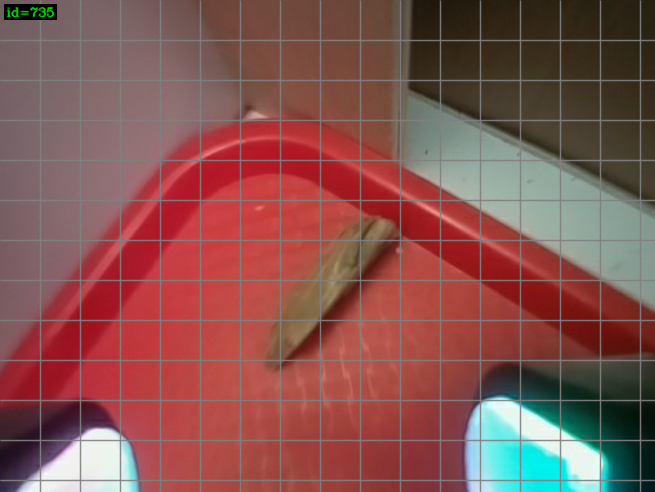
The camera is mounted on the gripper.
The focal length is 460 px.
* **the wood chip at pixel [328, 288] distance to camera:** 15.4 cm
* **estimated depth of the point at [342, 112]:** 16.6 cm
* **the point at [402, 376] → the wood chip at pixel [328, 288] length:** 3.9 cm
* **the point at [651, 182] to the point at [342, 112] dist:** 11.6 cm
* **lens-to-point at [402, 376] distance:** 15.4 cm
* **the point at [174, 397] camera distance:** 15.9 cm
